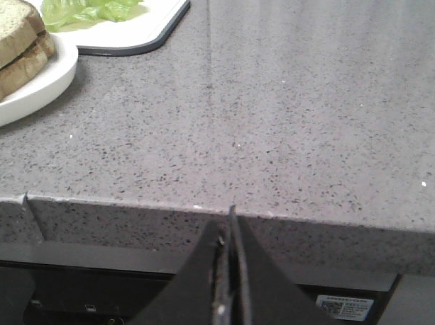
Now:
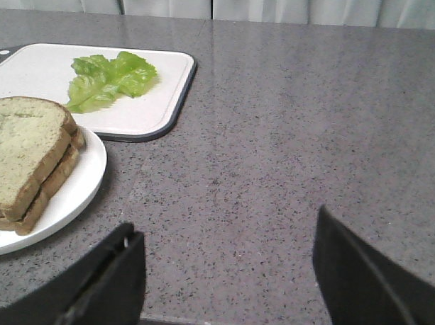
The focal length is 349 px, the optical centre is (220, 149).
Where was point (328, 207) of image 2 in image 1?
[347, 105]
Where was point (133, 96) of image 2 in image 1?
[116, 20]
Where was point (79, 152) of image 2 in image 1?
[48, 59]
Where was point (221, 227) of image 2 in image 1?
[217, 122]
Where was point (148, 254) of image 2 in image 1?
[123, 144]
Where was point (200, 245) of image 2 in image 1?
[190, 137]
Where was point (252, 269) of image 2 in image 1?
[256, 157]
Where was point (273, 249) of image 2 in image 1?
[282, 140]
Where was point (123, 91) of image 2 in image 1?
[105, 15]
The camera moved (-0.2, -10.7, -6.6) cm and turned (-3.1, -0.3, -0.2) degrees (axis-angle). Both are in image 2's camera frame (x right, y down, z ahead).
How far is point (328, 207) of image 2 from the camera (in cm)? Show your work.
In image 1: (347, 105)
Lens distortion: small
Corrected for the turn = (347, 105) rotated by (3.1, 0.3, 0.2) degrees = (350, 86)
Shift in y = 86 - 207 = -121 px
Pixels from centre = 86 - 149 = -63 px
Depth = (focal length * move down - pixels from centre * move ahead) / shift = (349 * (-10.7) - (-63) * (-6.6)) / (-121) = (-3734.3 - 415.8) / (-121) = -4150.1 / (-121) = 34.3 cm
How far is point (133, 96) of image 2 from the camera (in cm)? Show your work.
In image 1: (116, 20)
Lens distortion: small
Corrected for the turn = (116, 20) rotated by (3.1, 0.3, 0.2) degrees = (116, -2)
Shift in y = -2 - 96 = -98 px
Pixels from centre = -2 - 149 = -151 px
Depth = (focal length * move down - pixels from centre * move ahead) / shift = (349 * (-10.7) - (-151) * (-6.6)) / (-98) = (-3734.3 - 996.6) / (-98) = -4730.9 / (-98) = 48.3 cm
